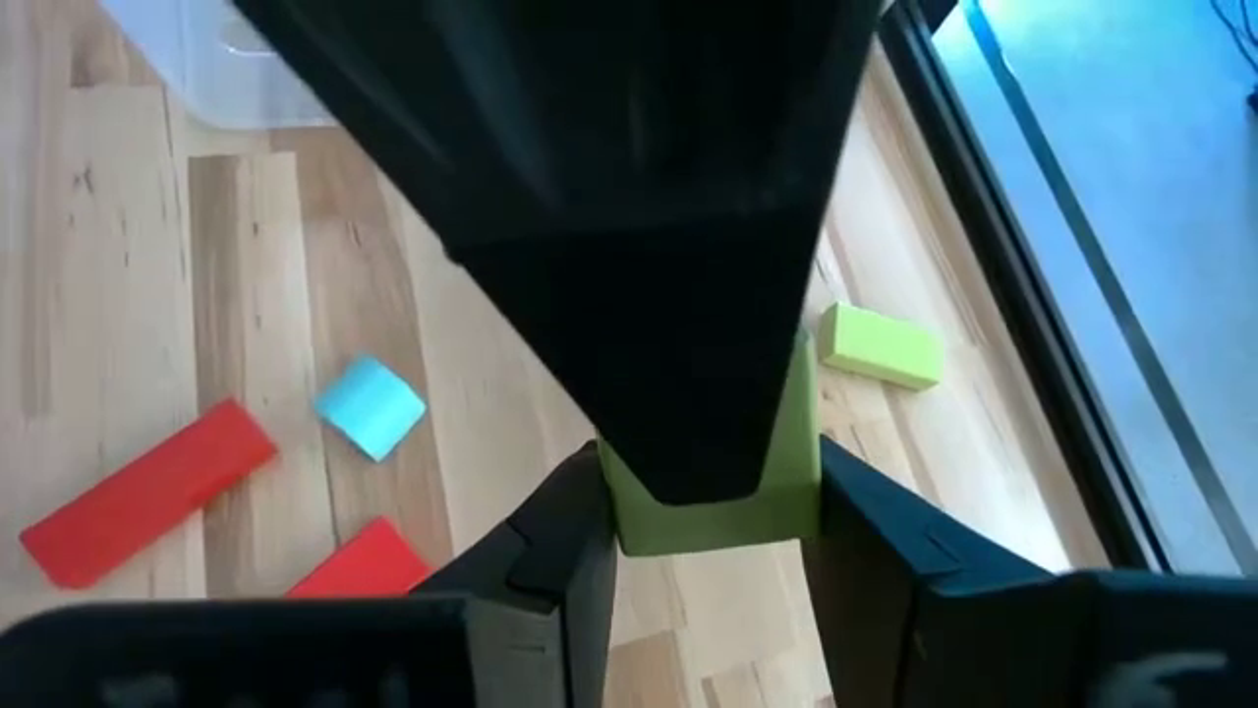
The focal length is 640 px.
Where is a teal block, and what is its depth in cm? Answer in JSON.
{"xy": [368, 406], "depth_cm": 25.2}
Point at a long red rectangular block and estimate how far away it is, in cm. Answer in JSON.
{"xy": [146, 498], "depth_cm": 22.4}
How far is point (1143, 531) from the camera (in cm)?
32.2
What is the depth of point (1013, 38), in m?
1.893
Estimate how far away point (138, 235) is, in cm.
26.8
